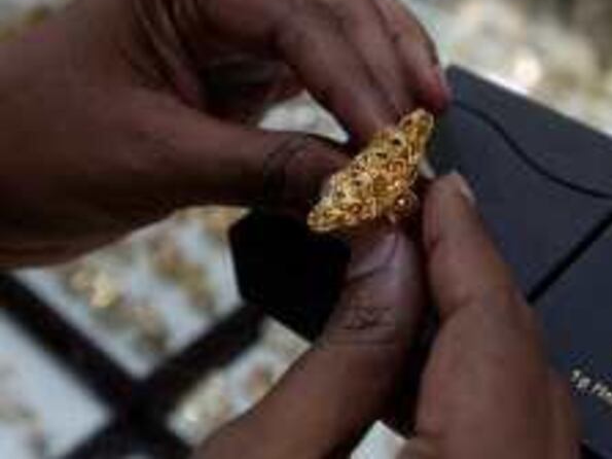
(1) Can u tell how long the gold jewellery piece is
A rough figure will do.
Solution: Roughly 3 cm
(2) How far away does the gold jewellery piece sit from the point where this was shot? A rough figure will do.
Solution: Roughly 36 cm
